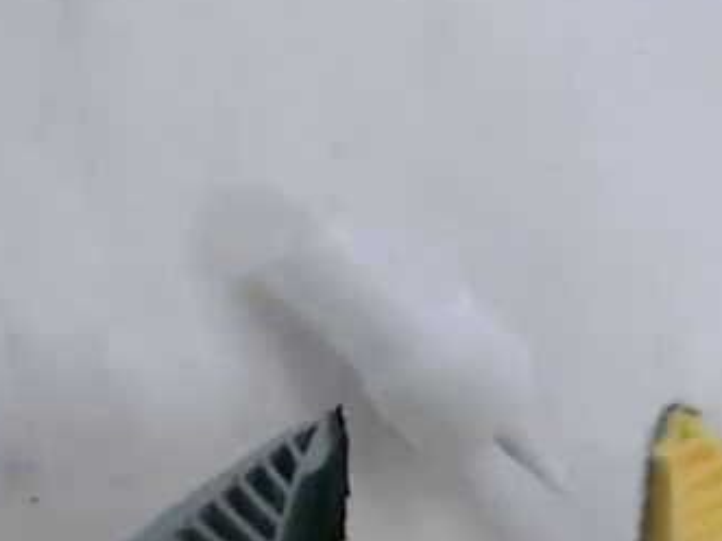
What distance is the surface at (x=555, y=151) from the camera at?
Its depth is about 17.9 centimetres.
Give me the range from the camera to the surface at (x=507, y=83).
It's roughly 17.9 centimetres from the lens.
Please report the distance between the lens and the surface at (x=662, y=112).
Maybe 19.0 centimetres.
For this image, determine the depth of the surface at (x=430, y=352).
Approximately 16.5 centimetres.
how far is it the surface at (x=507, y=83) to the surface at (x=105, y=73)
Somewhere around 7.0 centimetres.
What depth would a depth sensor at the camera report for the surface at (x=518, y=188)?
I'd say 17.6 centimetres.
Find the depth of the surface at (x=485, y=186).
17.4 centimetres.
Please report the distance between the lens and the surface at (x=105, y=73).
15.4 centimetres, roughly.
